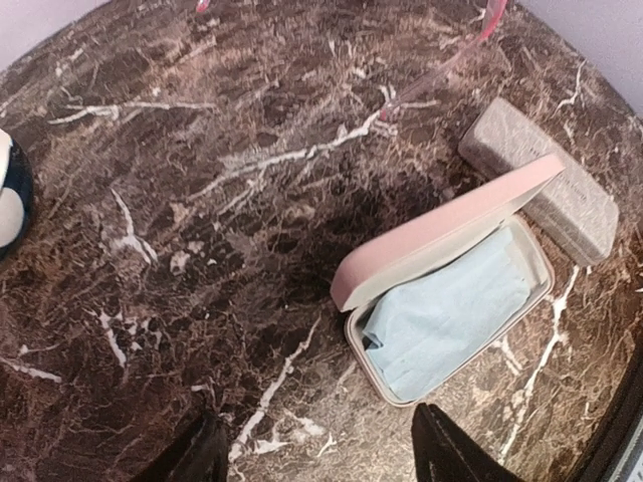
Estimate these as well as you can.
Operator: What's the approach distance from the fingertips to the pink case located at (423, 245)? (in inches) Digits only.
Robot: 2.7
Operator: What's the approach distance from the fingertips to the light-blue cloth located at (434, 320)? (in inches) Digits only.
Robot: 4.2
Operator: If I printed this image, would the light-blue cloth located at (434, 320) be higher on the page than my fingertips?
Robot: yes
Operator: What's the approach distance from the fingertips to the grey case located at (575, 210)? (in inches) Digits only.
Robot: 5.9
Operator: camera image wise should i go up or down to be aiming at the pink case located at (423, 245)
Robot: up
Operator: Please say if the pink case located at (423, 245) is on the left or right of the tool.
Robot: right
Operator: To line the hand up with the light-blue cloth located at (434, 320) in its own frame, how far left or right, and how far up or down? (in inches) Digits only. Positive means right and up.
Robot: (2.9, -1.7)
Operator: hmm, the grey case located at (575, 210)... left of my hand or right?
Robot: right
